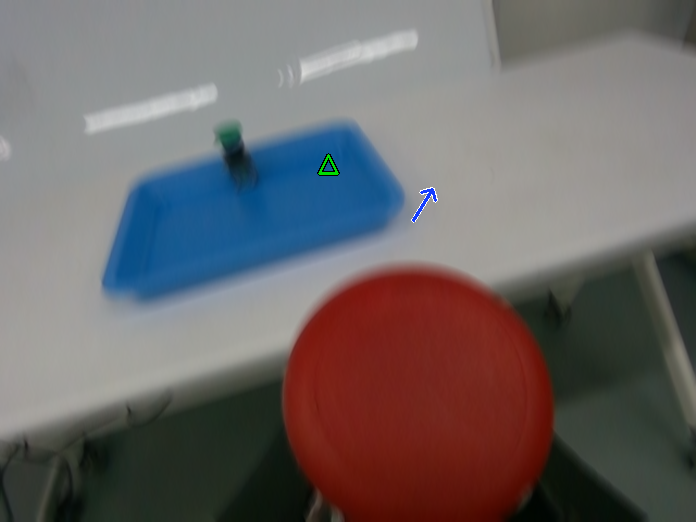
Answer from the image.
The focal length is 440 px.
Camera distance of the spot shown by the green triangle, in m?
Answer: 0.612 metres
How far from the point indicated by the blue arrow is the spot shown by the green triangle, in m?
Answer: 0.163 metres
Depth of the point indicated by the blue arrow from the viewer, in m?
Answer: 0.527 metres
